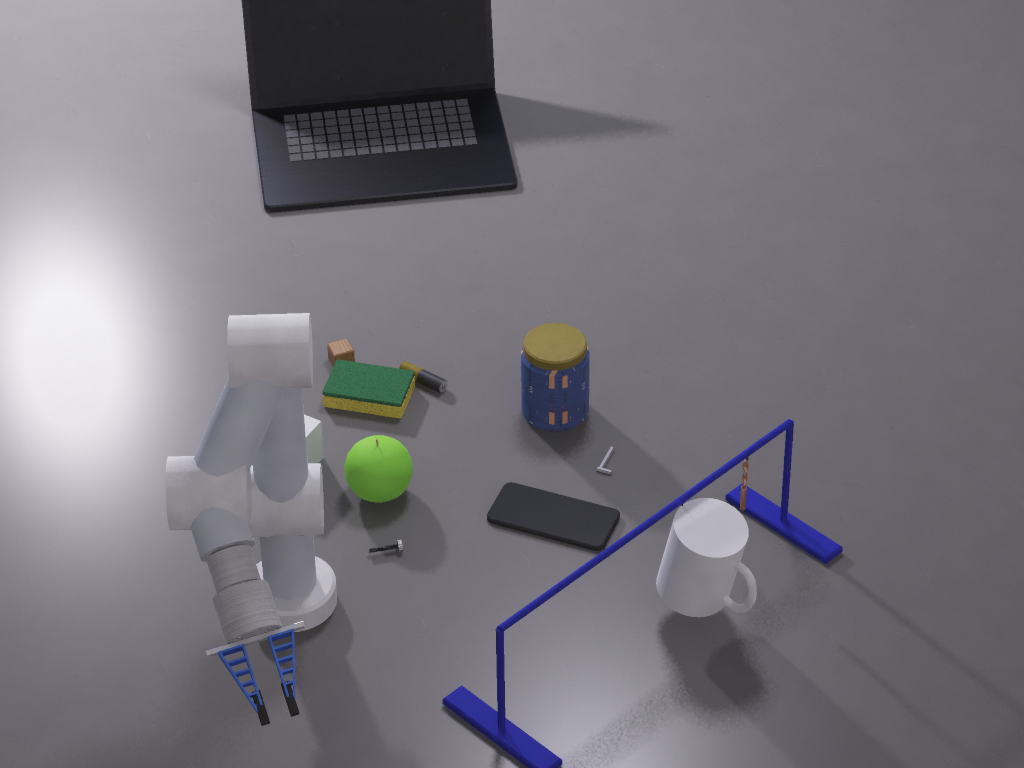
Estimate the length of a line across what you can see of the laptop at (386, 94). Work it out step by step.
Physical size ≈ 35.0 cm
Edge pixels: (251, 107), (494, 84)
Size in the image = √((494 - 251)² + (107 - 84)²) = 244 px
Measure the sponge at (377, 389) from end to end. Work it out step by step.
Physical size ≈ 10.9 cm
Edge pixels: (326, 382), (410, 395)
Size in the image = √((410 - 326)² + (395 - 382)²) = 85 px
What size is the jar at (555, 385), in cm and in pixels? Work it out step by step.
Physical size ≈ 13.5 cm
Edge pixels: (555, 323), (555, 431)
Size in the image = 431 - 323 = 108 px
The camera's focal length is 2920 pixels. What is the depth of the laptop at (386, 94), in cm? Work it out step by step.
Distance = focal length · physical size / size in the image = 2920 · 35.0 / 244 = 418.9 cm
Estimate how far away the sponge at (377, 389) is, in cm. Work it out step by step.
Distance = focal length · physical size / size in the image = 2920 · 10.9 / 85 = 374.4 cm
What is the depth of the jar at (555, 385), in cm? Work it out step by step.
Distance = focal length · physical size / size in the image = 2920 · 13.5 / 108 = 365.0 cm
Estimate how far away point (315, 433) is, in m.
3.57
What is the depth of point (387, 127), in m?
4.12
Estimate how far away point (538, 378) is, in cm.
358.7
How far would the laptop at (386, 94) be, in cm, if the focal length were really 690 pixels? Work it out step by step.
Distance = focal length · physical size / size in the image = 690 · 35.0 / 244 = 99.0 cm
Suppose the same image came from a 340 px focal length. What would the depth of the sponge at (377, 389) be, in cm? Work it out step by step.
Distance = focal length · physical size / size in the image = 340 · 10.9 / 85 = 43.6 cm
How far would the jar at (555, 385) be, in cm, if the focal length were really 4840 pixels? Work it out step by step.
Distance = focal length · physical size / size in the image = 4840 · 13.5 / 108 = 605.0 cm
